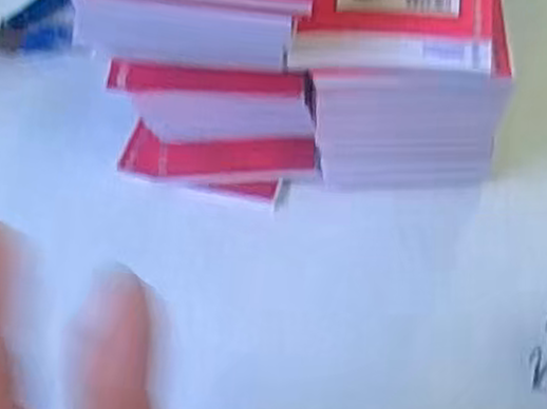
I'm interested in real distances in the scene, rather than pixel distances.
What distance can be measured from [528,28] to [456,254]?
0.156m

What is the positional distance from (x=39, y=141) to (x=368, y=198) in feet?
0.554

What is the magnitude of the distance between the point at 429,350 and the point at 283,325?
0.213 feet

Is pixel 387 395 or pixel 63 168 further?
pixel 63 168

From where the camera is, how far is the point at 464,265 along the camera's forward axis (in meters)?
0.379

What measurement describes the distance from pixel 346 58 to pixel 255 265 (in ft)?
0.362

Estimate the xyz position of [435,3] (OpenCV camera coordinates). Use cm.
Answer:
(6.6, -8.2, 33.6)

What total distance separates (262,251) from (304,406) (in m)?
0.078

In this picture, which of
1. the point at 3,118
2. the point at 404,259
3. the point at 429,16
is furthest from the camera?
the point at 3,118

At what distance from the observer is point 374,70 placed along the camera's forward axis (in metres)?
0.326

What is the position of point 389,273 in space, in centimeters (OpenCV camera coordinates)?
(5.3, 3.2, 37.8)

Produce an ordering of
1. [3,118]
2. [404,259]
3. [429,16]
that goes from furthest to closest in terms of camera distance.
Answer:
[3,118] → [404,259] → [429,16]

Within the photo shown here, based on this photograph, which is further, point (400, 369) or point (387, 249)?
point (387, 249)

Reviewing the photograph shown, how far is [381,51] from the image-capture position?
1.076 ft

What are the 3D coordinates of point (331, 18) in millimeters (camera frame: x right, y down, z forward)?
(24, -77, 339)

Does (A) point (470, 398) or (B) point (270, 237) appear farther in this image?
(B) point (270, 237)

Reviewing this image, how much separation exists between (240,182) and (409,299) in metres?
0.100

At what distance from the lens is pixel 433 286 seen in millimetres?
372

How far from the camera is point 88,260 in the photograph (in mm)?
389

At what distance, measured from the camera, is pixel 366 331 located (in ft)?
1.192

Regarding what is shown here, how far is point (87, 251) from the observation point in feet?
1.288

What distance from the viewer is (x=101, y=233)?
397 millimetres

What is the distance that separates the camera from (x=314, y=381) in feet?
1.159
